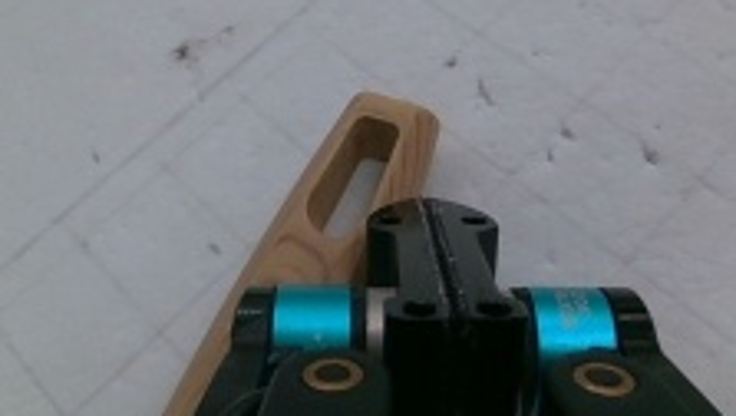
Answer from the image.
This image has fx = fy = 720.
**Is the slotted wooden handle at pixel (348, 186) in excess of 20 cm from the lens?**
no

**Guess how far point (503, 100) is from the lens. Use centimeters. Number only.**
13.0

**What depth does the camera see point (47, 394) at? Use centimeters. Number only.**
11.3

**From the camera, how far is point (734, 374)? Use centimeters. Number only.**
10.4

